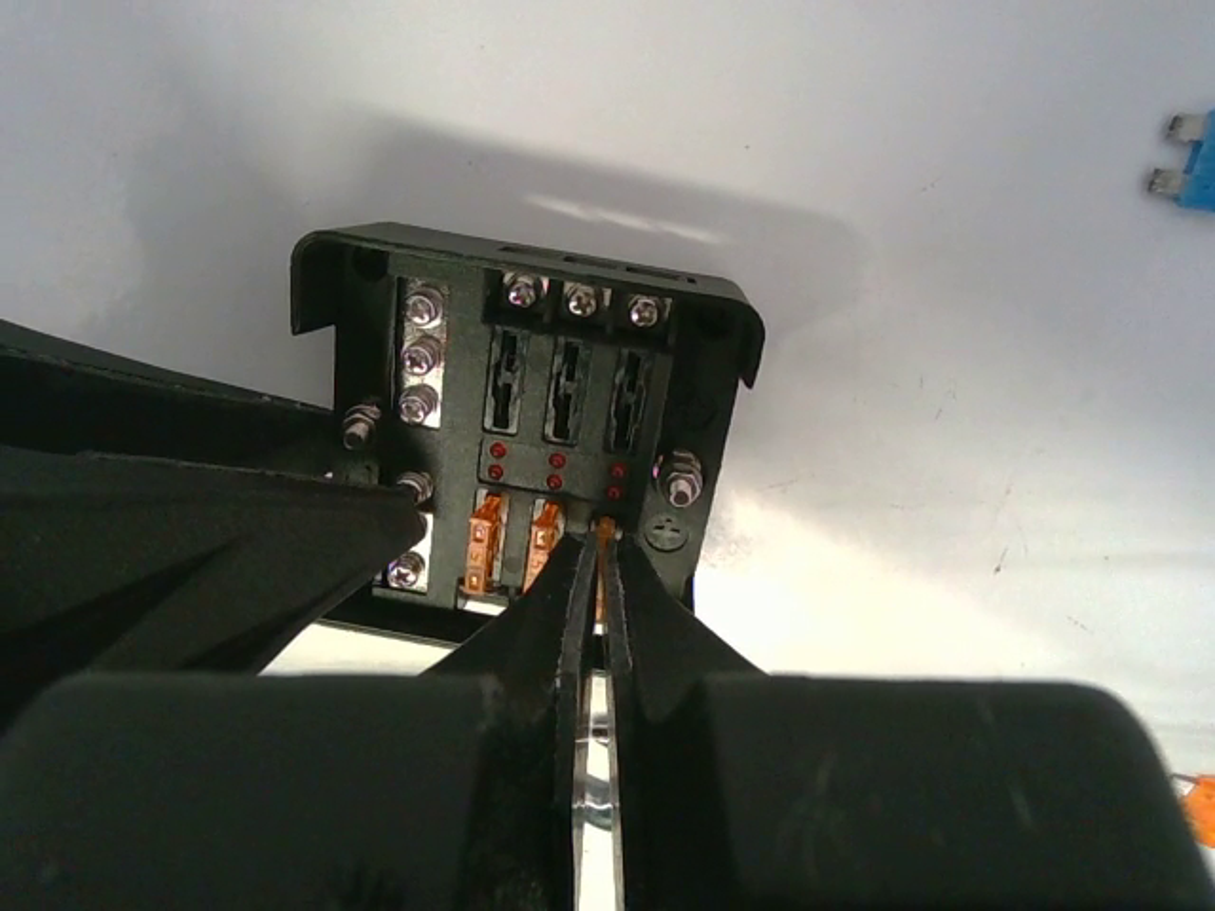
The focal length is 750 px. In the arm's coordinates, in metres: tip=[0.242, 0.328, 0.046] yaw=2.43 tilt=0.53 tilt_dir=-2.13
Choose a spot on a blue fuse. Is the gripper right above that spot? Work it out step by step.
Blue fuse: at (1166, 181)
Going straight down, the gripper lands at: (603, 485)
Gap right in the image ≈ 0.113 m
Gap up in the image ≈ 0.070 m
Image right, in the arm's axes = (cos(yaw), sin(yaw)) = (cos(2.43), sin(2.43)) = (-0.757, 0.653)
Image up, in the arm's axes = (-sin(yaw), cos(yaw)) = (-0.653, -0.757)
Move = gap right · image right + gap up · image up = 0.113 · (-0.757, 0.653) + 0.070 · (-0.653, -0.757) = (-0.131, 0.021) m
New position = tip + move = (0.242, 0.328) + (-0.131, 0.021) = (0.111, 0.349) m
Length of the move = √((-0.131)² + 0.021²) = 0.133 m
Lined up (within 0.02 m)? 0.133 ≥ 0.02, so no
